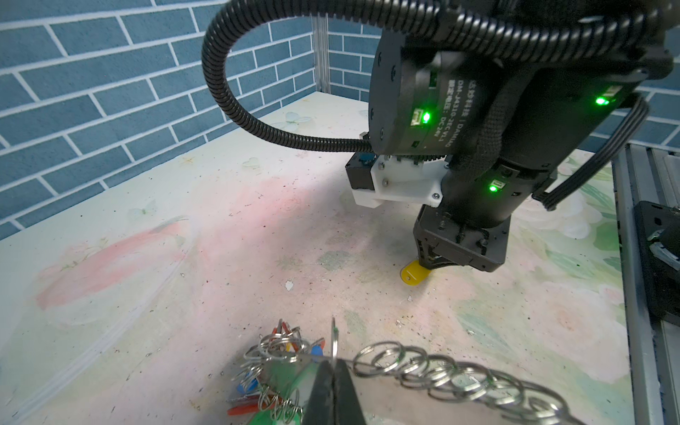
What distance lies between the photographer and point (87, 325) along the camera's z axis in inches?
10.14

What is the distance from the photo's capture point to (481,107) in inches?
4.41

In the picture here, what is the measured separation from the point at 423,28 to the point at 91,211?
524mm

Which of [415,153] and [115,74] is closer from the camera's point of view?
[415,153]

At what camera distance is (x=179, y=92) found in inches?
19.10

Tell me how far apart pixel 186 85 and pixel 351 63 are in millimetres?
453

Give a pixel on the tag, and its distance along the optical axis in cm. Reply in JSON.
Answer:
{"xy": [413, 273], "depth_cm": 27.5}

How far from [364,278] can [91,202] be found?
1.560 feet

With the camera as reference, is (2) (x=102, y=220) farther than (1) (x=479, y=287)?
Yes

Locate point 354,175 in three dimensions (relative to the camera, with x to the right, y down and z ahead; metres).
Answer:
(0.021, -0.048, 0.218)

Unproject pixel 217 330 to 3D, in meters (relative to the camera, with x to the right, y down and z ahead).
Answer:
(-0.117, 0.095, 0.248)

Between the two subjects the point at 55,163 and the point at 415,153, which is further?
the point at 55,163

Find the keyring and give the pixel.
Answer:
(277, 346)

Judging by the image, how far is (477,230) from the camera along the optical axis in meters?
0.177

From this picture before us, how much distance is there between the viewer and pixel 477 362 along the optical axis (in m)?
0.218

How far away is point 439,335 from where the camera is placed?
23.5 cm

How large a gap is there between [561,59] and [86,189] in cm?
62.4

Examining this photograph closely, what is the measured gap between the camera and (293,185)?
1.360 ft

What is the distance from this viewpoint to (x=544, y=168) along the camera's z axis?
12.6 cm
